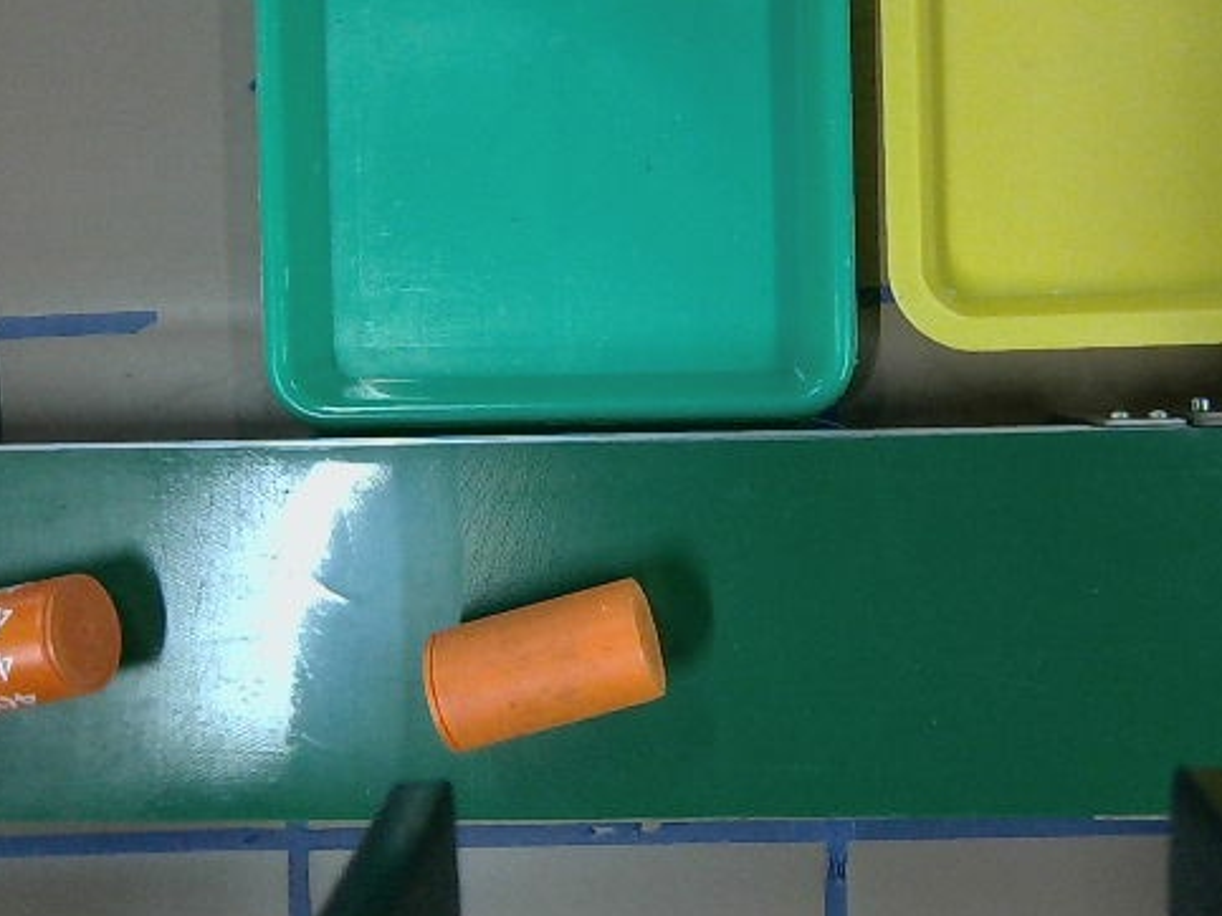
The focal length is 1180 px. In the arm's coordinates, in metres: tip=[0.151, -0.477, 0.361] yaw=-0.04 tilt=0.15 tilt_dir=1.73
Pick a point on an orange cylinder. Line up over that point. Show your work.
Orange cylinder: at (575, 656)
Spot straight below the gripper: (777, 552)
Offset right in the picture ≈ -0.076 m
Offset up in the picture ≈ -0.034 m
Picture right, in the arm's axes = (cos(yaw), sin(yaw)) = (cos(-0.04), sin(-0.04)) = (0.999, -0.040)
Picture up, in the arm's axes = (-sin(yaw), cos(yaw)) = (0.040, 0.999)
Move = offset right × picture right + offset up × picture up = -0.076 × (0.999, -0.040) + (-0.034) × (0.040, 0.999) = (-0.077, -0.031) m
Goal = tip + move = (0.151, -0.477) + (-0.077, -0.031) = (0.074, -0.508) m
Length of the move = √((-0.077)² + (-0.031)²) = 0.083 m
Lined up already (within 0.02 m)? 0.083 ≥ 0.02, so no
